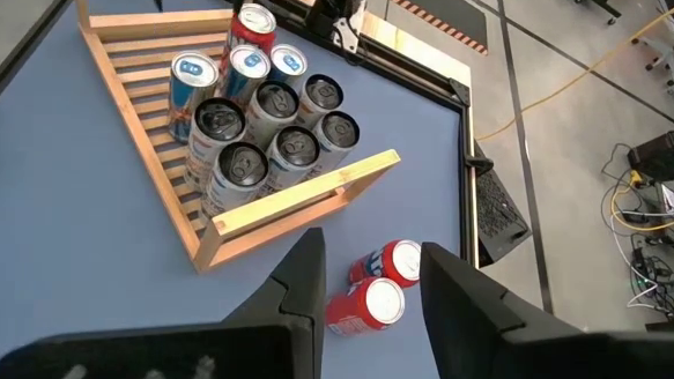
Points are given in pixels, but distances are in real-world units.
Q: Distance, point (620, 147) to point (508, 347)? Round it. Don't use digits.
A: three hundred eighty-nine centimetres
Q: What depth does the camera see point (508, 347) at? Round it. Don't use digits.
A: seven centimetres
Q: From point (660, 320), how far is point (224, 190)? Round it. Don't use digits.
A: three hundred centimetres
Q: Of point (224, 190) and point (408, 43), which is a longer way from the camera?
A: point (408, 43)
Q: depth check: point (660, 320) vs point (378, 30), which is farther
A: point (660, 320)
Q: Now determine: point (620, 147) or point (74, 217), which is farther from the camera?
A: point (620, 147)
